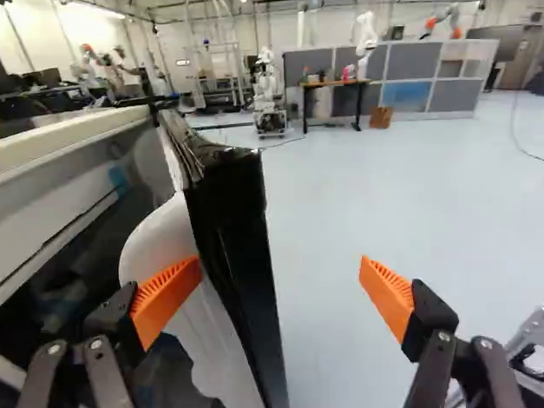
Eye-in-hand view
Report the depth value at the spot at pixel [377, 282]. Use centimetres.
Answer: Depth: 14.6cm.
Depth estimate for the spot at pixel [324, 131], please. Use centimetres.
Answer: Approximately 358.8cm.
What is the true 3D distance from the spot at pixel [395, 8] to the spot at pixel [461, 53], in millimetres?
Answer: About 4599mm apart.
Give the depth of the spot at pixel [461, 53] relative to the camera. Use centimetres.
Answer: Around 319.3cm.
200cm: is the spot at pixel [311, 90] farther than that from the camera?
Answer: Yes.
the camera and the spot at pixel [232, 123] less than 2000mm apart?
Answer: No.
